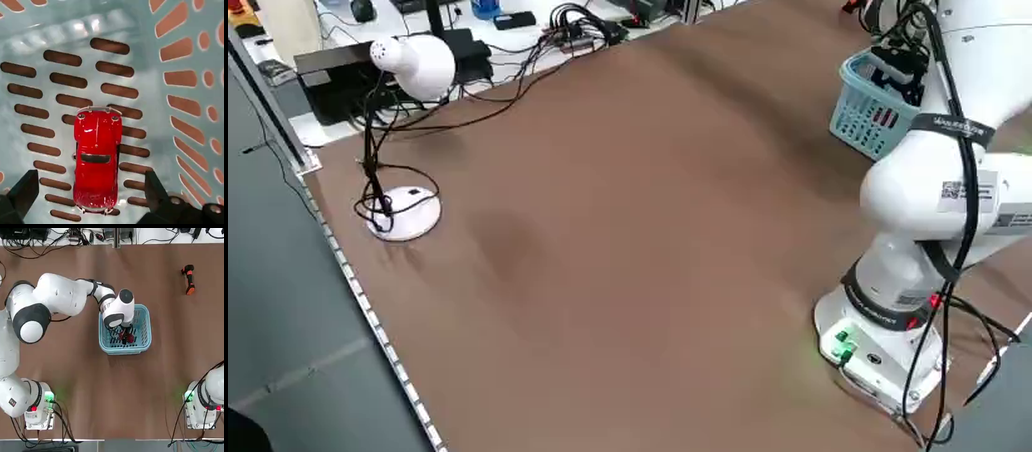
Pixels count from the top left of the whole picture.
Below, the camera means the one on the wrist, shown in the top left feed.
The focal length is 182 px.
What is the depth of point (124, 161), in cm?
19.7
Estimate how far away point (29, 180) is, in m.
0.123
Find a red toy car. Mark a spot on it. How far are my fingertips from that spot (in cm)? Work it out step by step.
Where the fingertips would meet: at (92, 173), depth ≈ 15.6 cm
Red toy car: at (97, 159), depth ≈ 15.2 cm
Ahead = object depth − fingertip depth = 15.2 − 15.6 = -0.4 cm
Right of the fingertips ≈ 0.4 cm
Down from the fingertips ≈ -1.3 cm
Distance = √(ahead² + right² + down²) = √((-0.4)² + 0.4² + (-1.3)²) = 1.4 cm
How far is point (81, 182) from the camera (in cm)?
15.7
